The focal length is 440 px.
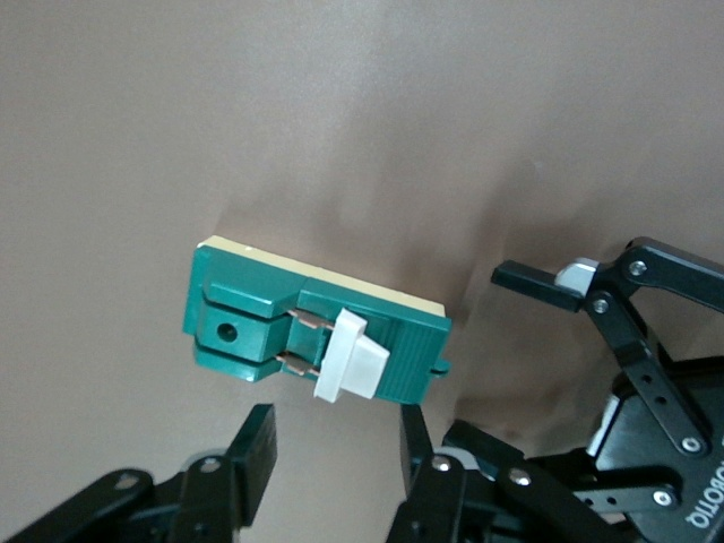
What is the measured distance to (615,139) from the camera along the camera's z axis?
180 millimetres

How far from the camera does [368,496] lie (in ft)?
0.829

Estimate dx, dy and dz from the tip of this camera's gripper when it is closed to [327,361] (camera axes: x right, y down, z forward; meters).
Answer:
(-0.005, -0.023, 0.017)

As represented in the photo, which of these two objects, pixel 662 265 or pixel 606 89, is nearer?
pixel 662 265

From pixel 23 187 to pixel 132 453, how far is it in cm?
16.0

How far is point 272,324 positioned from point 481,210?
103 millimetres

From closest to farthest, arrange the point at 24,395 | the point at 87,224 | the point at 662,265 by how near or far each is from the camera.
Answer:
1. the point at 662,265
2. the point at 87,224
3. the point at 24,395

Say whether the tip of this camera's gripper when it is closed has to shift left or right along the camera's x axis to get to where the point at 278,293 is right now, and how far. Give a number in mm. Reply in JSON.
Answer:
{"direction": "left", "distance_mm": 24}

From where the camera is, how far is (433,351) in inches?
7.56

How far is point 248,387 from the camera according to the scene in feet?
0.776

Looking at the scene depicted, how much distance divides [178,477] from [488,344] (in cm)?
14.9

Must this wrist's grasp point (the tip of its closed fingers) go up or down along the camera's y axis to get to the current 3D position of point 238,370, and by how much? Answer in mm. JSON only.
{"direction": "up", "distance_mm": 19}

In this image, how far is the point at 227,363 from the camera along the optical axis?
0.180m

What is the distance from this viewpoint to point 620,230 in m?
0.191

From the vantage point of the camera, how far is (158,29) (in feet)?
0.604

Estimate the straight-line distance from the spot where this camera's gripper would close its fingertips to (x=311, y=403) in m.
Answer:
0.075

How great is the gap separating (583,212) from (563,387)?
0.290 ft

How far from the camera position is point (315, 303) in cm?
18.5

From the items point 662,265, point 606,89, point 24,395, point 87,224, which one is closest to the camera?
point 662,265

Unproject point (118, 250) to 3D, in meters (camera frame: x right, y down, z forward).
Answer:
(-0.124, -0.011, 0.218)

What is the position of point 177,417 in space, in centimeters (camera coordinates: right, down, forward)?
(-10.7, 8.2, 24.8)

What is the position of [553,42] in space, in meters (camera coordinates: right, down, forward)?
(0.074, -0.091, 0.171)

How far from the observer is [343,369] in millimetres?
180

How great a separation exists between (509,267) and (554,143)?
0.185ft

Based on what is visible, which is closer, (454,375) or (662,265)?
(662,265)

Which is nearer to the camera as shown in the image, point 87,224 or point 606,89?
point 606,89

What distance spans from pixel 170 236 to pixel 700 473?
0.243 meters
